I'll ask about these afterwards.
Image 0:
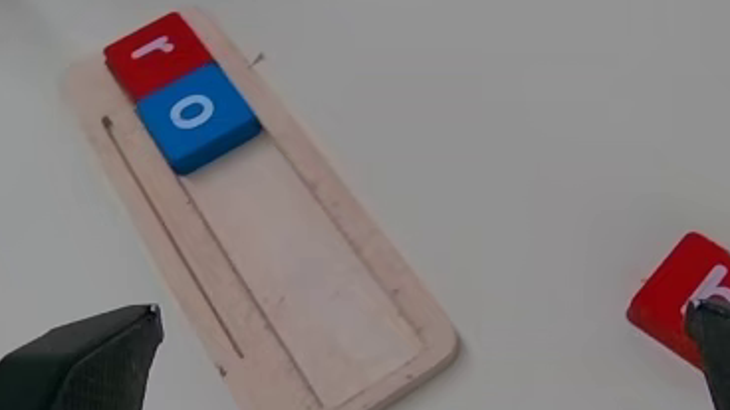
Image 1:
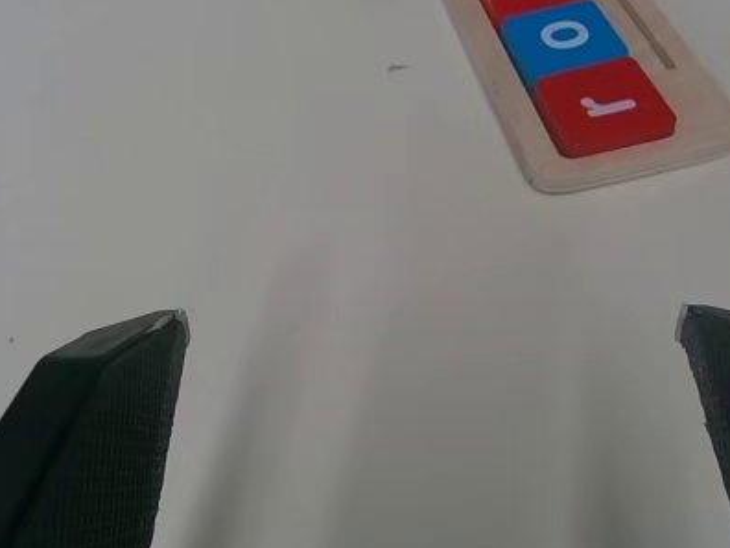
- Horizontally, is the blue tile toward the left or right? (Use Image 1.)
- Right.
